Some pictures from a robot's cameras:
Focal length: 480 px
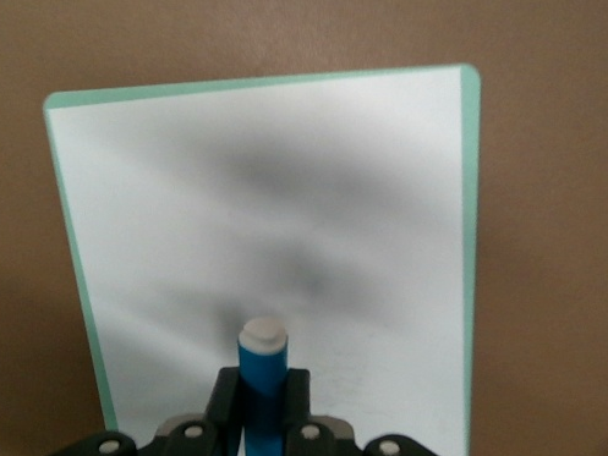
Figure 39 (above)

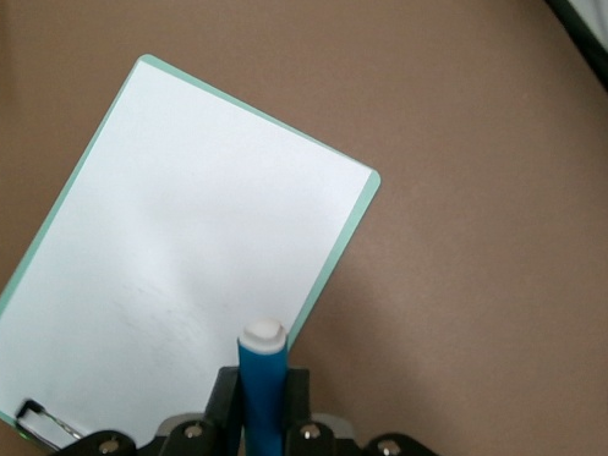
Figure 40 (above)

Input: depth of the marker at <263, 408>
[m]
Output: 0.149 m
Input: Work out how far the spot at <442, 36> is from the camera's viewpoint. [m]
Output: 0.368 m
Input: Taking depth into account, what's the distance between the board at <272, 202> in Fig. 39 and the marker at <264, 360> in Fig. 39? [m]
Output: 0.120 m
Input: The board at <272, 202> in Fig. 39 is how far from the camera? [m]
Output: 0.253 m
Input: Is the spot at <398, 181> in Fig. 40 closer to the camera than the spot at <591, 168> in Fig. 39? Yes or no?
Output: no
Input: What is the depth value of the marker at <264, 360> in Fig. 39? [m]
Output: 0.146 m
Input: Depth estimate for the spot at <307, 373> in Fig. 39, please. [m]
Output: 0.154 m
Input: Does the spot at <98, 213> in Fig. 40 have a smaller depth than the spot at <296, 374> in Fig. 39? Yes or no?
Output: no
